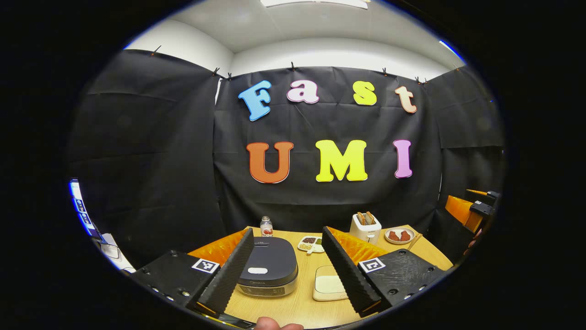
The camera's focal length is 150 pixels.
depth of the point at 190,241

64.3 cm

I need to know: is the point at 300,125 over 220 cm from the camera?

No

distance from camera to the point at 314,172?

90.7 cm

